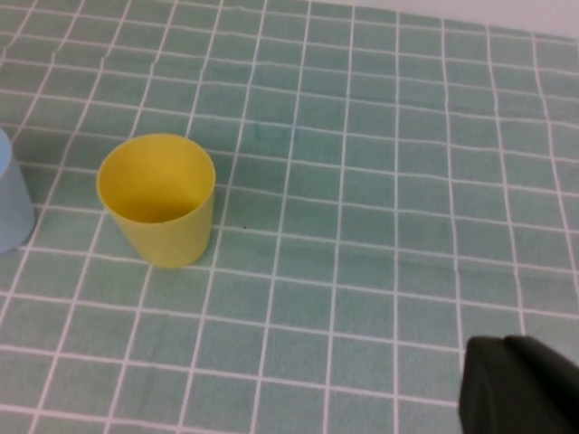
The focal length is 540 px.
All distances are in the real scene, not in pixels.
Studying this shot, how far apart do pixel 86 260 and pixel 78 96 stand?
18.1 centimetres

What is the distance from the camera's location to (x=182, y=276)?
1.405 feet

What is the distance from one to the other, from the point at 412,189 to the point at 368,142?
2.51 inches

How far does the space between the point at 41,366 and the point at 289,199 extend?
9.11 inches

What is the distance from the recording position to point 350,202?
0.479 m

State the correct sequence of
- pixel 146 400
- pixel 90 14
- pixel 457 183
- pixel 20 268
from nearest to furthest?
pixel 146 400 → pixel 20 268 → pixel 457 183 → pixel 90 14

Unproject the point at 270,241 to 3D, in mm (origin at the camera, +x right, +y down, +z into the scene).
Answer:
(-9, 15, 451)

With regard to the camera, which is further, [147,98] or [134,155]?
[147,98]

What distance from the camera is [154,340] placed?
15.73 inches

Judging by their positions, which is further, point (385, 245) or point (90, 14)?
point (90, 14)

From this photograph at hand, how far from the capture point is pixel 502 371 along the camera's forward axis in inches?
3.71

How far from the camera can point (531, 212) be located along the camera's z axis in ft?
1.602

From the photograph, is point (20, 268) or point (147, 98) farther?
point (147, 98)

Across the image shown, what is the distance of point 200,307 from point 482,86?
14.65 inches

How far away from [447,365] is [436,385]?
18 millimetres

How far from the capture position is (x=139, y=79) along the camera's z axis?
54.0 cm

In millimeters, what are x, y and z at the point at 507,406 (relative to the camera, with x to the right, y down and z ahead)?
(34, 27, 82)

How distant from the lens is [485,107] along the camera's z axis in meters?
0.553

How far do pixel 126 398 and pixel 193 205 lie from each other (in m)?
0.152

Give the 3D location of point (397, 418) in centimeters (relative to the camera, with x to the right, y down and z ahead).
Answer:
(8.1, 13.7, 38.5)

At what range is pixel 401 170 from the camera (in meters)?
0.503

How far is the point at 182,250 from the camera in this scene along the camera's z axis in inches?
15.79

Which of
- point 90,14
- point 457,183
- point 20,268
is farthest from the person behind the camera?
point 90,14
